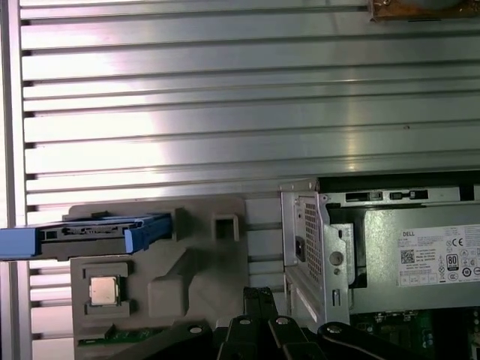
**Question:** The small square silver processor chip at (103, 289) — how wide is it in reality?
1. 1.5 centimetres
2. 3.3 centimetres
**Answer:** 2. 3.3 centimetres

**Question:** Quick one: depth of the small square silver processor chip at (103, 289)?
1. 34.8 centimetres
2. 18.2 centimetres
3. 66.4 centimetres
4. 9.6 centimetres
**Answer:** 1. 34.8 centimetres

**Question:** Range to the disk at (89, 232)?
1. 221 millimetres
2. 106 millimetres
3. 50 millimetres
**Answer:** 1. 221 millimetres

